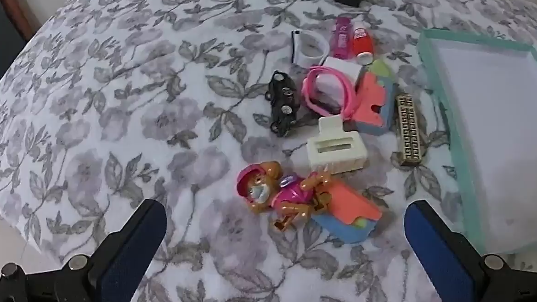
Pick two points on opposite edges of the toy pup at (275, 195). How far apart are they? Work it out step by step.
Real size ≈ 8.1 cm
Endpoints: (236, 186), (327, 207)
Size in the image = √((327 − 236)² + (207 − 186)²) = 93 px
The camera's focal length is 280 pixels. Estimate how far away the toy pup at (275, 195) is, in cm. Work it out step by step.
Distance = focal length × real size / size in the image = 280 × 8.1 / 93 = 24.4 cm
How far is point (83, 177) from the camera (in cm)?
28.2
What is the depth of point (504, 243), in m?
0.208
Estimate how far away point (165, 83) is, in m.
0.356
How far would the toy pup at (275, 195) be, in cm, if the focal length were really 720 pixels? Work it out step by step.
Distance = focal length × real size / size in the image = 720 × 8.1 / 93 = 62.7 cm
